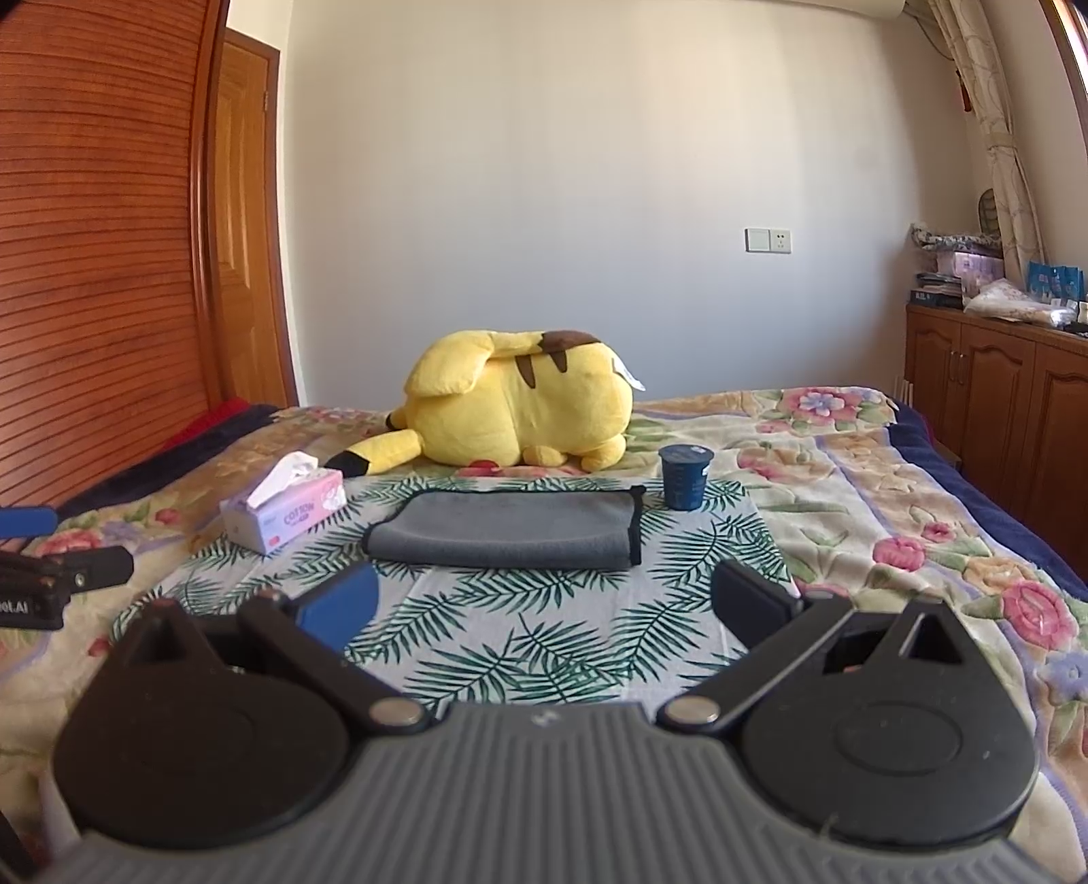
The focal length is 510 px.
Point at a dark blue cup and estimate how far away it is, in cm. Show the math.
Position in the image: (685, 464)
Endpoints: (686, 445), (686, 511)
Apparent size = 511 - 445 = 66 px
Physical size ≈ 8.0 cm
Depth = focal length * physical size / apparent size = 510 * 8.0 / 66 = 61.8 cm
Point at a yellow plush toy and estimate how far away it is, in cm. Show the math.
Position in the image: (534, 397)
Endpoints: (483, 331), (485, 459)
Apparent size = sqrt((485 - 483)^2 + (459 - 331)^2) = 128 px
Physical size ≈ 21.4 cm
Depth = focal length * physical size / apparent size = 510 * 21.4 / 128 = 85.3 cm
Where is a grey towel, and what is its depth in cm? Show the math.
Position in the image: (459, 529)
Endpoints: (367, 533), (639, 527)
Apparent size = sqrt((639 - 367)^2 + (533 - 527)^2) = 272 px
Physical size ≈ 29.3 cm
Depth = focal length * physical size / apparent size = 510 * 29.3 / 272 = 54.9 cm
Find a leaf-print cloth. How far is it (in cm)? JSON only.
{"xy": [640, 634], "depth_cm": 38.1}
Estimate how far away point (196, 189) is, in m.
0.81
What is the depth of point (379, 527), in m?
0.52
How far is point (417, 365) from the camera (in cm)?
79.8
